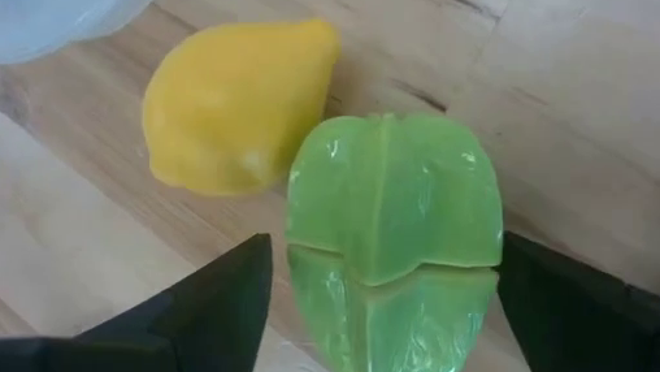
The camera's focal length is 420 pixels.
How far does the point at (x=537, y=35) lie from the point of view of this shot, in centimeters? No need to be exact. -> 10
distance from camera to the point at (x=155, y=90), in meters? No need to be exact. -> 0.11
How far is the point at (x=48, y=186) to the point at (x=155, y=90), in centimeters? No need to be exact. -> 11
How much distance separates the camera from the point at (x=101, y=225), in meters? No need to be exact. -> 0.18
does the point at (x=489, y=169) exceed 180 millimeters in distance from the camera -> no
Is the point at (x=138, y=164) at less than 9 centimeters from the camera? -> no
